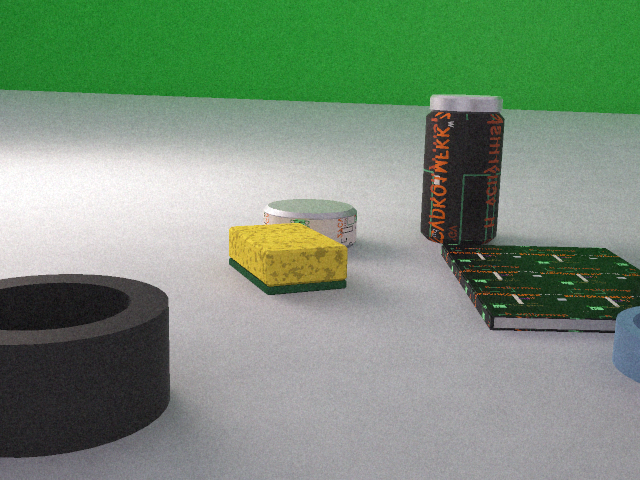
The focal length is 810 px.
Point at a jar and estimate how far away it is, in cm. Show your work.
Location: (462, 169)
Endpoints: (424, 167), (500, 171)
Apparent size = √((500 − 424)² + (171 − 167)²) = 76 px
Actual size ≈ 6.9 cm
Distance from the camera = focal length × actual size / apparent size = 810 × 6.9 / 76 = 73.5 cm
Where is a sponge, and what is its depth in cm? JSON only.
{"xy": [287, 258], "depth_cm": 56.6}
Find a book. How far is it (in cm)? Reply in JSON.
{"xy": [545, 286], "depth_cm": 57.3}
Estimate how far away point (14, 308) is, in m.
0.400
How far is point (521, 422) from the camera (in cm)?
37.1
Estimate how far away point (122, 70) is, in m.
4.150
